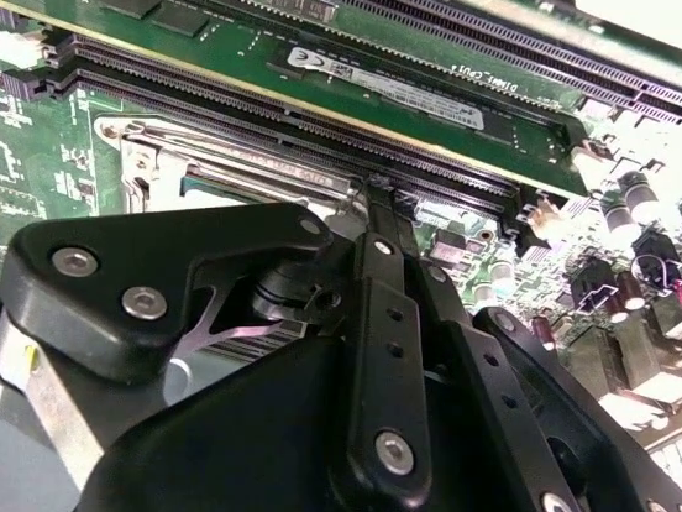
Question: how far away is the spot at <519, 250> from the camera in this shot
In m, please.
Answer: 0.142 m

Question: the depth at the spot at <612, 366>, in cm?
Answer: 17.6 cm

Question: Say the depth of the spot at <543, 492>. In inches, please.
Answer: 2.6 in

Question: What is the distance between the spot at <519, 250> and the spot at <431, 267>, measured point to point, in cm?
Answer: 3.1 cm

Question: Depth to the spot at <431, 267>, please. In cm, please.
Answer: 13.0 cm

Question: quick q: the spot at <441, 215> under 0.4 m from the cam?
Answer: yes

